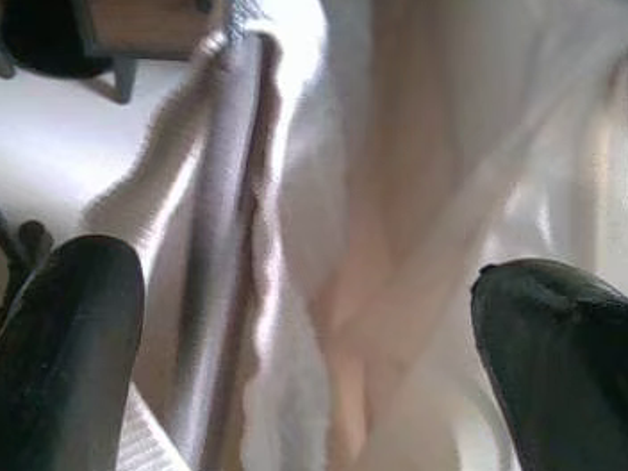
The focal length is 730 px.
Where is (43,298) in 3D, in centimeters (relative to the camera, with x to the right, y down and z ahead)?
(-2.9, 0.7, 7.5)

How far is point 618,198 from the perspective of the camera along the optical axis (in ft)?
0.559

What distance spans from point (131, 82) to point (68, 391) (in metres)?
0.889

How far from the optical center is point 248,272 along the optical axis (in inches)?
4.73

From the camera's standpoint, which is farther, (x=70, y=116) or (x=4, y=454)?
(x=70, y=116)

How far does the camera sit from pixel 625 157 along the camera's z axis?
169 millimetres

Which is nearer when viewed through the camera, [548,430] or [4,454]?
[4,454]

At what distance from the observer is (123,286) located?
0.292 ft

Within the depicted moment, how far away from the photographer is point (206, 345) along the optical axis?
11.2 cm

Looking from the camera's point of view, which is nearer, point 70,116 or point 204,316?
point 204,316

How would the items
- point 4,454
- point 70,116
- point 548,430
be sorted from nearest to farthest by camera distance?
1. point 4,454
2. point 548,430
3. point 70,116

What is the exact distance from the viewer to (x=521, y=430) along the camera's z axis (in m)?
0.092

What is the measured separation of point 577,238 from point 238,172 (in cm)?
9.5

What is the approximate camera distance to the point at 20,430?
0.059 m

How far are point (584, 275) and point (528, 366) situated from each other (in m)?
0.013

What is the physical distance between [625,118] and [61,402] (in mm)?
147

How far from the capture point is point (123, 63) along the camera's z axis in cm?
88.9

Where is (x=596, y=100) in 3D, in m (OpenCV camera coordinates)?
(0.065, -0.031, 0.173)

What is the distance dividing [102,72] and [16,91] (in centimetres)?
11.3

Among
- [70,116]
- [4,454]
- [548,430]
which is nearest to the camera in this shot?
[4,454]

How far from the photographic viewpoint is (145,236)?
104mm

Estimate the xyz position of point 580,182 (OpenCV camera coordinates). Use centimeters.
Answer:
(6.2, -1.2, 17.6)
